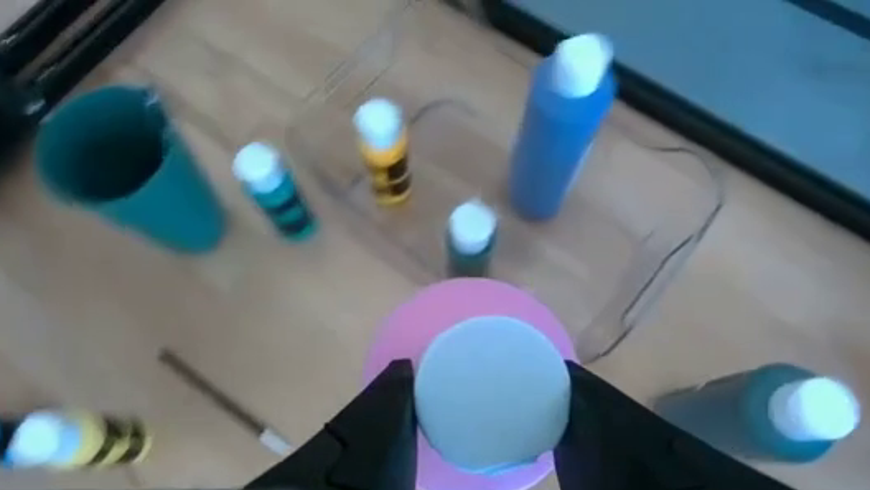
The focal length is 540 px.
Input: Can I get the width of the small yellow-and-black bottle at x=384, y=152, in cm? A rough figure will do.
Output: 3
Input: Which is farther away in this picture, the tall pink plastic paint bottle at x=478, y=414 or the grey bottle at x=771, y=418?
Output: grey bottle
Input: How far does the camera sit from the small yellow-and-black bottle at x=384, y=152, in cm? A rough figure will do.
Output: 37
